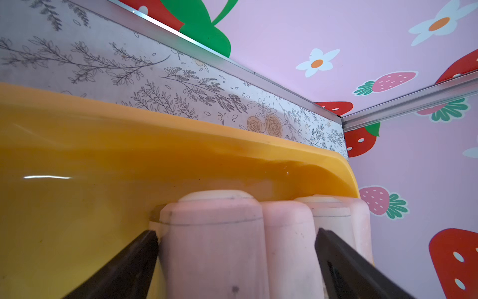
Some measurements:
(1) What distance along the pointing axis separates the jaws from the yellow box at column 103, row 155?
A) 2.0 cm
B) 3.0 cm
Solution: B
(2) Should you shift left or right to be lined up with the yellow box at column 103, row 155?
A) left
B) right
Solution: A
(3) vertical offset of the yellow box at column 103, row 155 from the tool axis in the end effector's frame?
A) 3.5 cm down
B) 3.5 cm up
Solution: B
